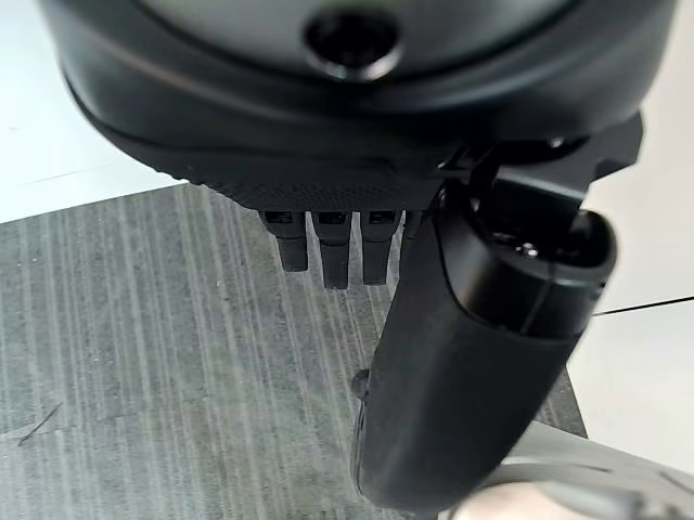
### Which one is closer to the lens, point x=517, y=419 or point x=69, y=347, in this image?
Point x=517, y=419

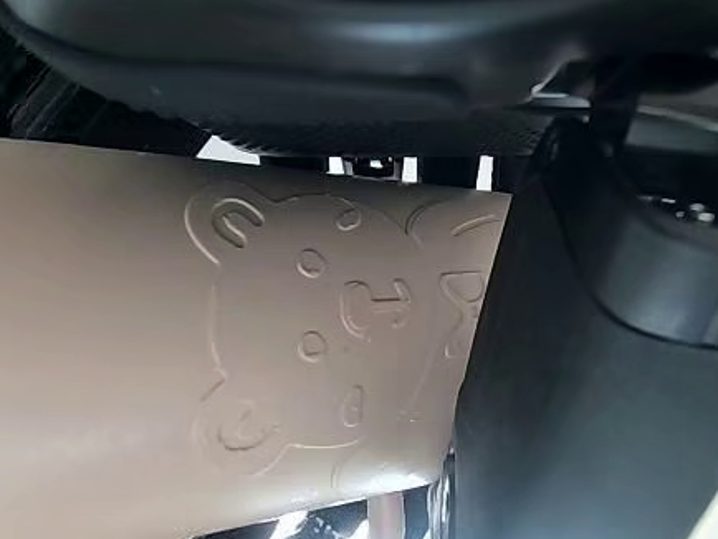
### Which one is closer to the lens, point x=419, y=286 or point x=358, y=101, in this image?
Point x=358, y=101

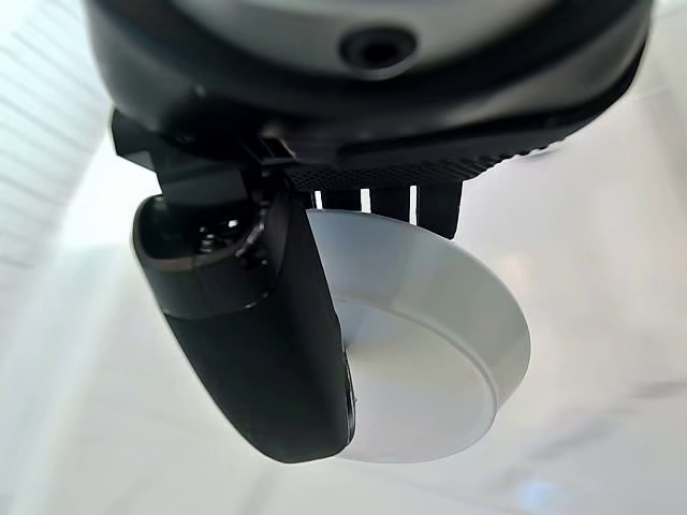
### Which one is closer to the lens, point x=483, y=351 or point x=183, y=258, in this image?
Point x=183, y=258

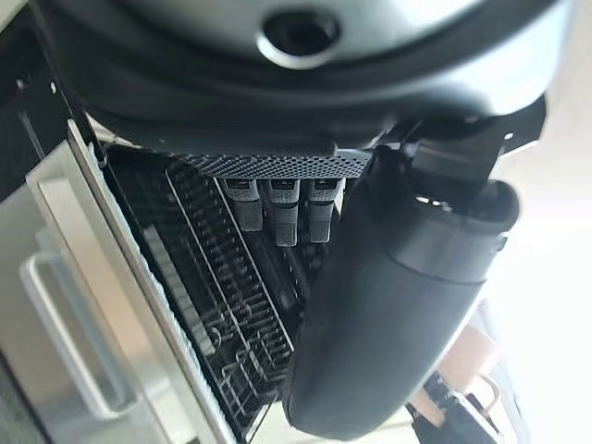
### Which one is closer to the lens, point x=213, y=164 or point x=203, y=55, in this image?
Point x=203, y=55

